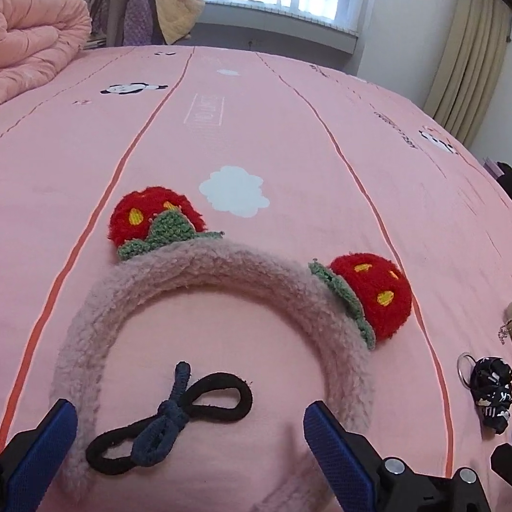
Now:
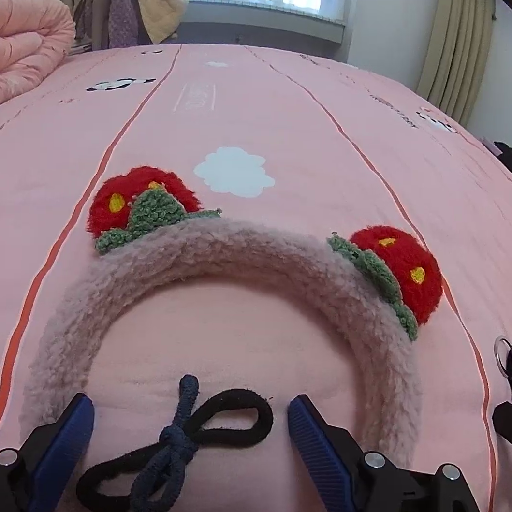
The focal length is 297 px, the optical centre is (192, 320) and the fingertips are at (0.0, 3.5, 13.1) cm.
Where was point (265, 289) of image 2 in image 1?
[253, 300]
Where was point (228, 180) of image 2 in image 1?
[229, 199]
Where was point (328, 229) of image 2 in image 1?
[311, 254]
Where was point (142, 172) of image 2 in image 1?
[158, 192]
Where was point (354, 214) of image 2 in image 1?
[339, 237]
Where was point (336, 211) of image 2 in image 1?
[323, 233]
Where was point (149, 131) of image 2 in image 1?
[160, 144]
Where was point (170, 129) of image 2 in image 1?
[180, 143]
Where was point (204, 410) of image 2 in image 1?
[195, 388]
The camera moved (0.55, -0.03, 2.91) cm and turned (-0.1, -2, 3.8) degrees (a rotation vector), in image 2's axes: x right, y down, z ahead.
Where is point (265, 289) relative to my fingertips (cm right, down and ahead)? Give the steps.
Match in image 1: (253, 300)
Lens distortion: small
Corrected for the turn = (253, 300) rotated by (0.1, 2, -3.8) degrees = (262, 295)
Shift in y = 295 - 289 = 6 px, too small to triangulate
Depth ≈ 13.8 cm
Right of the camera = (x - centre x) * depth / focal length = (265 - 192) * 13.8 / 297 = 3.4 cm
Down from the camera = (y - centre y) * depth / focal length = (289 - 320) * 13.8 / 297 = -1.4 cm
Offset = (right, down, depth) - fingertips = (3.4, -1.4, 13.8) - (0.0, 3.5, 13.1) = (3.4, -4.9, 0.7) cm
Between the fingers? no
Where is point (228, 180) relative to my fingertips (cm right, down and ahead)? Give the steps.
Match in image 1: (229, 199)
Lens distortion: too large to triangulate
Depth ≈ 19.5 cm
Right of the camera ≈ 2.6 cm
Down from the camera ≈ -10.1 cm
Offset = (right, down, depth) - fingertips = (2.6, -10.1, 19.5) - (0.0, 3.5, 13.1) = (2.6, -13.6, 6.4) cm
Between the fingers? no
